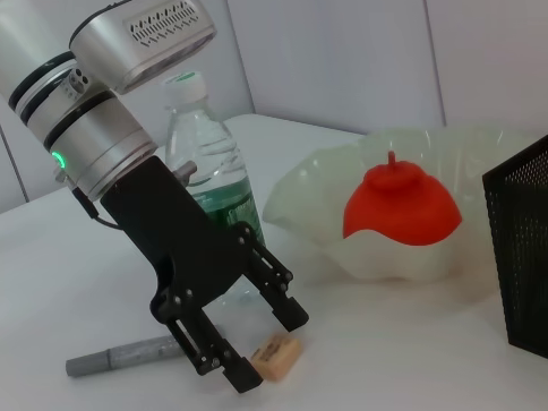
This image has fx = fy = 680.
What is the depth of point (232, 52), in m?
1.03
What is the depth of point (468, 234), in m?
0.45
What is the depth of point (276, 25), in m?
0.91
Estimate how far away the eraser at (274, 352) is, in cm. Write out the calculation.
Actual size ≈ 2.1 cm
Edges: (266, 344), (290, 368)
Apparent size = √((290 - 266)² + (368 - 344)²) = 34 px
Distance from the camera = focal length · actual size / apparent size = 680 · 2.1 / 34 = 42.0 cm
